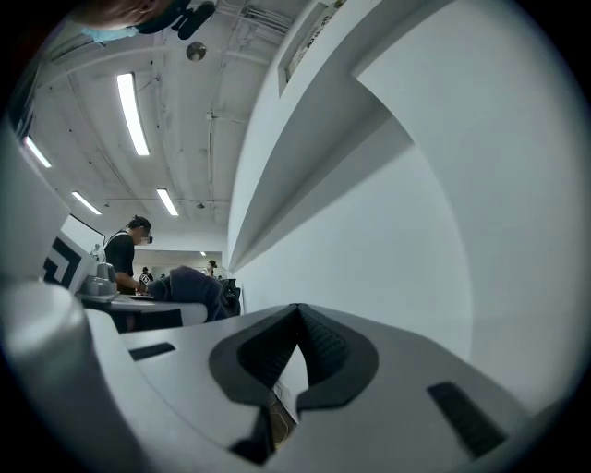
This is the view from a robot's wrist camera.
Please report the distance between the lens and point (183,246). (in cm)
~396.4 centimetres.

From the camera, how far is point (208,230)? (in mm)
~4422 millimetres.

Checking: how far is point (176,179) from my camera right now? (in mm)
~2384 millimetres.

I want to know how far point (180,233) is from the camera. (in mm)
~3964 millimetres.

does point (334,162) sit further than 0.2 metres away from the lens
Yep.

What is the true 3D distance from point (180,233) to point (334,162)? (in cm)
~547.1 centimetres.

